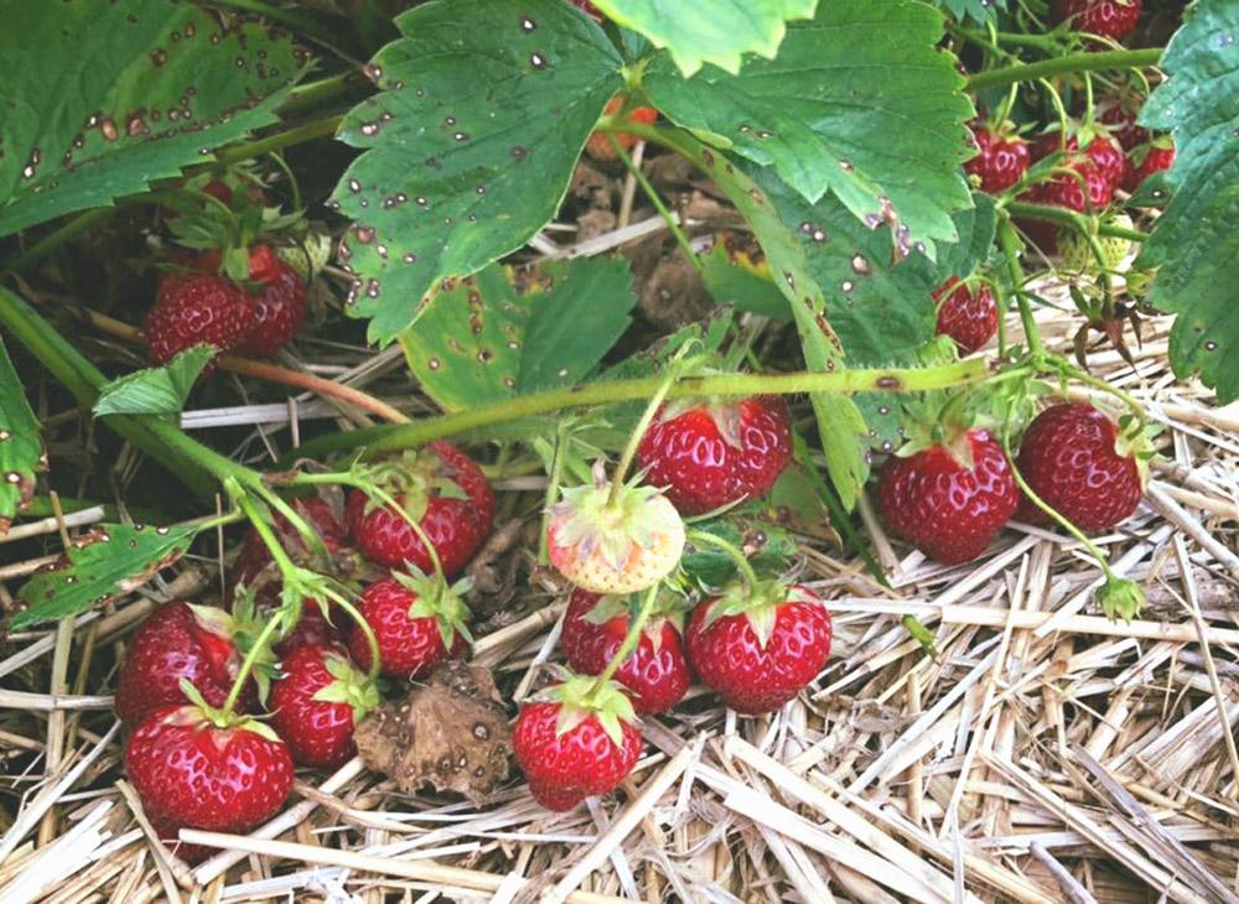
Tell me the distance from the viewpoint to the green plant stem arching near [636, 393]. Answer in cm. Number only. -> 42.6
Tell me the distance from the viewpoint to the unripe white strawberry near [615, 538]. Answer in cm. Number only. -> 40.4
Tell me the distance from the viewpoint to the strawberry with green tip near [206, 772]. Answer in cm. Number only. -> 43.5
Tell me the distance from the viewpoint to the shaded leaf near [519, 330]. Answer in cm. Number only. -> 53.4
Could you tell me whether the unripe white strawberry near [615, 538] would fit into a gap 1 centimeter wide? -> no
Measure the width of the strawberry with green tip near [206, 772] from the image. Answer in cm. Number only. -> 3.5
